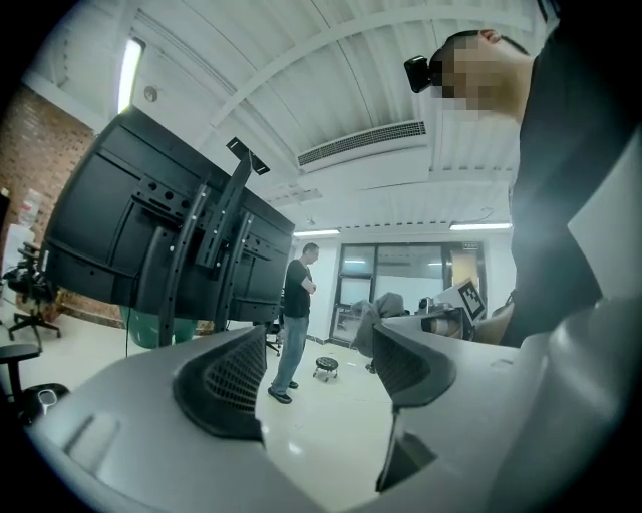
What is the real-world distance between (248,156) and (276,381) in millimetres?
1983

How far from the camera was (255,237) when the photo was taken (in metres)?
0.72

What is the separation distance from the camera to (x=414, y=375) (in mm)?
48

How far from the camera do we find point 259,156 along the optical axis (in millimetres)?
1919

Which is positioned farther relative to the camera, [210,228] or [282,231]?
[282,231]

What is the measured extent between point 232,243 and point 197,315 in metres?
0.34

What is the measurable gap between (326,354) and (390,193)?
3.32 m

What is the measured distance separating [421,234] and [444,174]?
1.96 metres

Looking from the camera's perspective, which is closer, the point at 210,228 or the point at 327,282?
the point at 210,228

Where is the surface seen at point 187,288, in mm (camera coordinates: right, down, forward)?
(-525, 140, 482)

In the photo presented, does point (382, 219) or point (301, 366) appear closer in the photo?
point (301, 366)

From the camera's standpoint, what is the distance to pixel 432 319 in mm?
162

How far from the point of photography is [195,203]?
43.4cm

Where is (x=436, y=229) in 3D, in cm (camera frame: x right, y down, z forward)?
(262.5, -51.8, 288.0)

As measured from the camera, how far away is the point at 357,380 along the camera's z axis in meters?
1.84

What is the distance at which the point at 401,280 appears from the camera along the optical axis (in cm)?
337.4

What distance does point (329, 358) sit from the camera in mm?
2066

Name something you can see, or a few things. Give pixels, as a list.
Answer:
- white floor [331,432]
